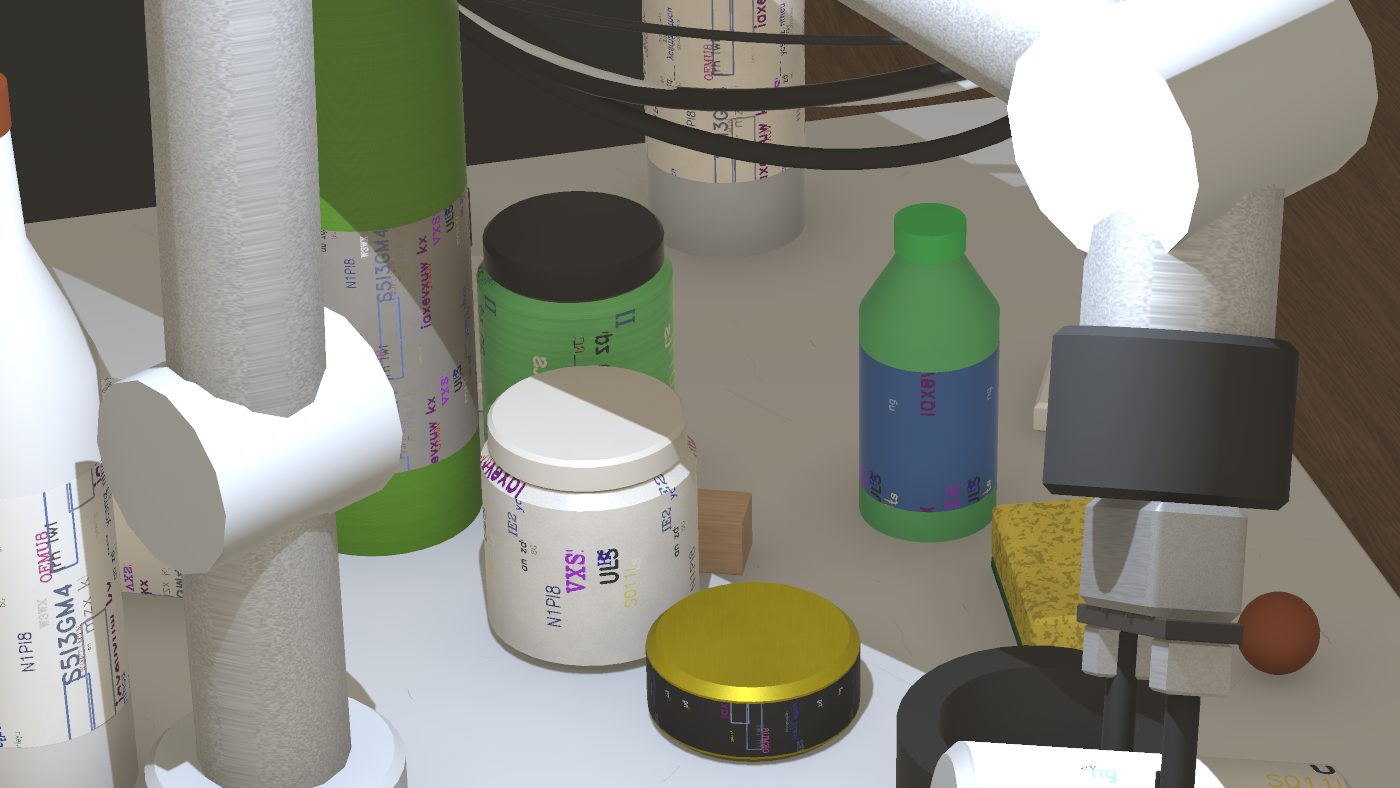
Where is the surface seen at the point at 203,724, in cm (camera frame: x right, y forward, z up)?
(-18.6, 167.8, -12.4)

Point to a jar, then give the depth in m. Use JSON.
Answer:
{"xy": [587, 514], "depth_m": 1.771}

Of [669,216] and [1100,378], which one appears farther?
[669,216]

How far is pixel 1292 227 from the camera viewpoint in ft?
11.72

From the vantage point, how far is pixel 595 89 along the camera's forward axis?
1.97m

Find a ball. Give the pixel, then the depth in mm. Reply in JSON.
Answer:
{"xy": [1279, 633], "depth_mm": 1781}

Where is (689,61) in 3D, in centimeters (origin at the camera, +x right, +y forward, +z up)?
(-0.5, 207.3, 15.4)

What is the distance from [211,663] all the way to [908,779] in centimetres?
26.4

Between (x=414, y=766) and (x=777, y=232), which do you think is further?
(x=777, y=232)

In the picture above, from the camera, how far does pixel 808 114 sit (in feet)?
12.35

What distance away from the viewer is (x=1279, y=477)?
4.352ft

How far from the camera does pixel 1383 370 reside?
336.9cm

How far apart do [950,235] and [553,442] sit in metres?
0.19

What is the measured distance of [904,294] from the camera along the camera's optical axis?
6.072ft

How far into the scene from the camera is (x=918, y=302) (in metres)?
1.85

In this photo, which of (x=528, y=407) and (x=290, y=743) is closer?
(x=290, y=743)

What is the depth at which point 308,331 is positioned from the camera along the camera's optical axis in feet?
5.23

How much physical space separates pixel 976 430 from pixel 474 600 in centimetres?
22.2

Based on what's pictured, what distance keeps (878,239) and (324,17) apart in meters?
0.43
